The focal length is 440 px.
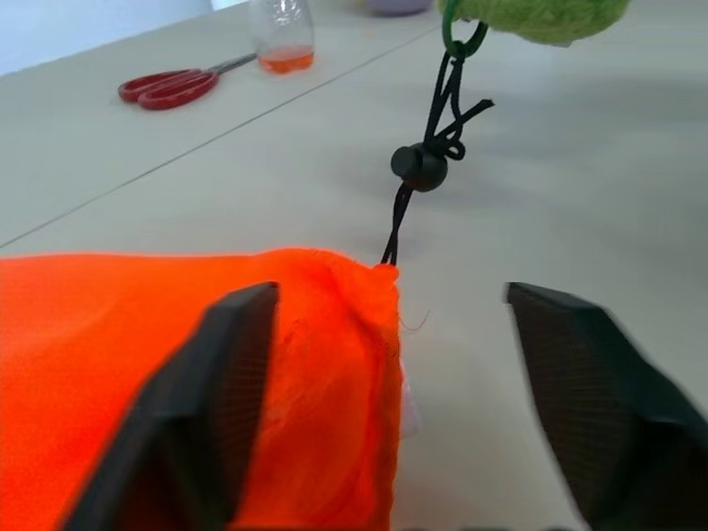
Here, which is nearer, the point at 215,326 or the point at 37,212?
the point at 215,326

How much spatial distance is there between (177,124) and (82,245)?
0.532 feet

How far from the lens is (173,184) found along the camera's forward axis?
28.7 cm

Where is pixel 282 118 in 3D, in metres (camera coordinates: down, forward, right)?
(-0.120, 0.354, -0.058)

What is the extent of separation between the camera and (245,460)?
77 millimetres

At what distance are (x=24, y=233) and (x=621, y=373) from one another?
0.309 m

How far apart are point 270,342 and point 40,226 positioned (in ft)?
0.804

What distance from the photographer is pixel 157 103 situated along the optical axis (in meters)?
0.392

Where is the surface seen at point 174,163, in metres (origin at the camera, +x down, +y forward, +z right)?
(-0.074, 0.312, -0.129)

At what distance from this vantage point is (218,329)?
2.97 inches

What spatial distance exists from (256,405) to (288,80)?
40.3 cm

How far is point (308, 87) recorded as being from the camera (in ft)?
1.318

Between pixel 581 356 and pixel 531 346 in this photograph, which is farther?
pixel 531 346

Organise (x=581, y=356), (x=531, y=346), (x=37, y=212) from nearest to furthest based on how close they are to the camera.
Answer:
(x=581, y=356) < (x=531, y=346) < (x=37, y=212)

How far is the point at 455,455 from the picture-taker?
0.125 meters

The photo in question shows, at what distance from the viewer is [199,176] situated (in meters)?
0.292

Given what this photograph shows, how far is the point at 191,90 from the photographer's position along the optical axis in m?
0.405

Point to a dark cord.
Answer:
(419, 166)
